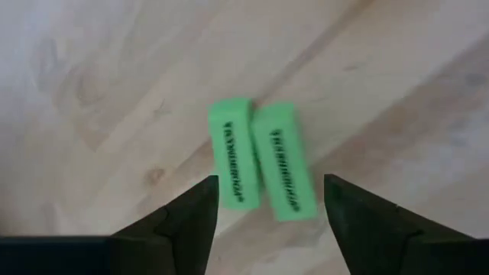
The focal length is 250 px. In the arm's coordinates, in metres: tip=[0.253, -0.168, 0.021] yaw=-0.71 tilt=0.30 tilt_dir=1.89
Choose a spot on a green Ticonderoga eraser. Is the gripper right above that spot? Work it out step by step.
Green Ticonderoga eraser: pixel (276, 129)
Where the gripper would land: (275, 172)
Gap right in the picture ≈ 0.000 m
Gap up in the picture ≈ 0.023 m
Picture right, in the arm's axes = (cos(yaw), sin(yaw)) = (cos(-0.71), sin(-0.71)) = (0.758, -0.652)
Picture up, in the arm's axes = (-sin(yaw), cos(yaw)) = (0.652, 0.758)
Move = gap right × picture right + gap up × picture up = 0.000 × (0.758, -0.652) + 0.023 × (0.652, 0.758) = (0.015, 0.017) m
Target = tip + move = (0.253, -0.168) + (0.015, 0.017) = (0.268, -0.151) m
Distance to move = √(0.015² + 0.017²) = 0.023 m
Lined up (within 0.02 m)? 0.023 ≥ 0.02, so no
